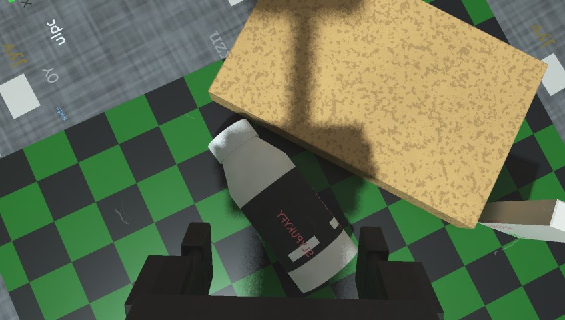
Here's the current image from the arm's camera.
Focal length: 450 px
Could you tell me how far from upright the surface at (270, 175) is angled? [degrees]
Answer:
78°
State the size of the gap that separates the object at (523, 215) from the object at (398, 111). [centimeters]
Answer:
0.8cm
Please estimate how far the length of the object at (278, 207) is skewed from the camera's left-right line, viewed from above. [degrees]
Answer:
53°
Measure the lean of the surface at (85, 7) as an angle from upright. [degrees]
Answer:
90°
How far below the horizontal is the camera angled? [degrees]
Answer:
83°
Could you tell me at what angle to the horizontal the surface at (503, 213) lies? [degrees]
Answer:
90°
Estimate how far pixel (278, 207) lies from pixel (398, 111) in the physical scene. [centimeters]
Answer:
10.0cm
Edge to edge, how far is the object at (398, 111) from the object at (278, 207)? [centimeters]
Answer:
0.4cm
